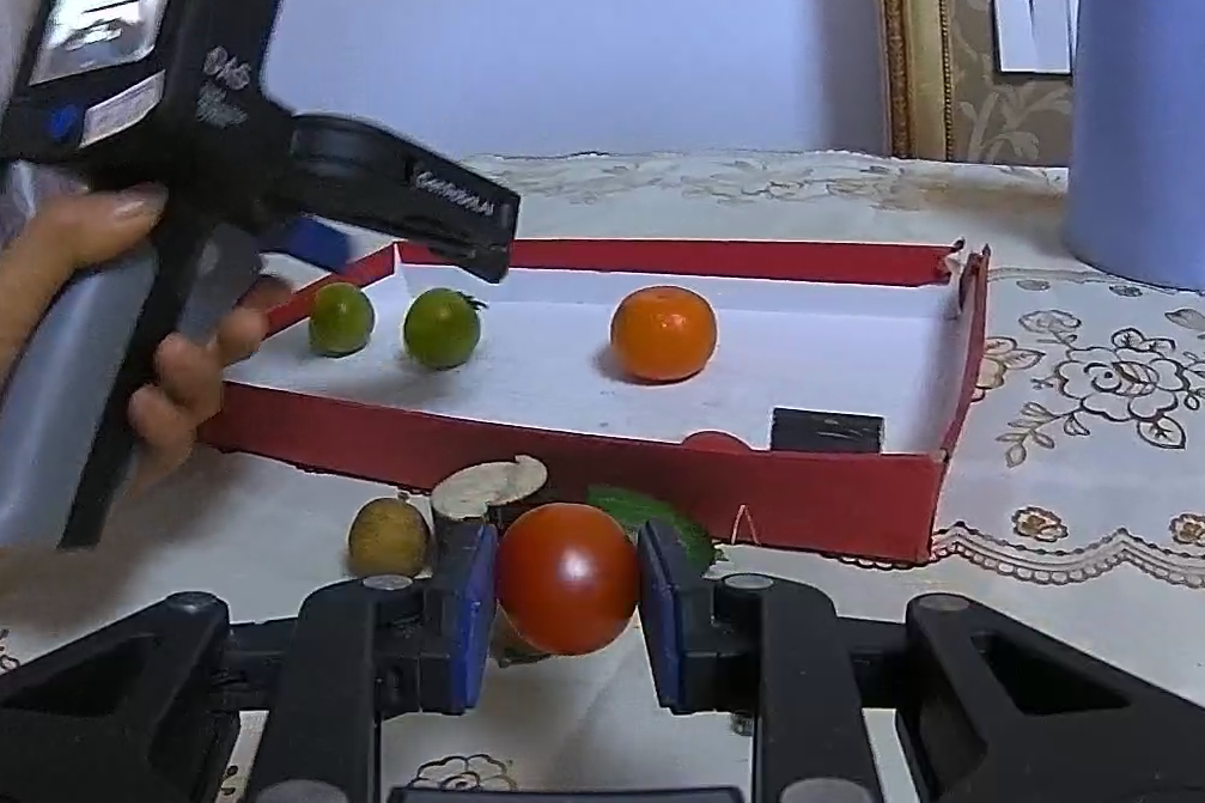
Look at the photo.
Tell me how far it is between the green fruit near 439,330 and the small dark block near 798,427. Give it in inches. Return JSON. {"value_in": 7.5}
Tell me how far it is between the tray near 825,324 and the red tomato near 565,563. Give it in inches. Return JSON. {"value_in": 11.9}
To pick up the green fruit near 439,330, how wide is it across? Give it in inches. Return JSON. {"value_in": 1.3}
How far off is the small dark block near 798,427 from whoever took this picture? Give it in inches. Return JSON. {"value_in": 9.9}
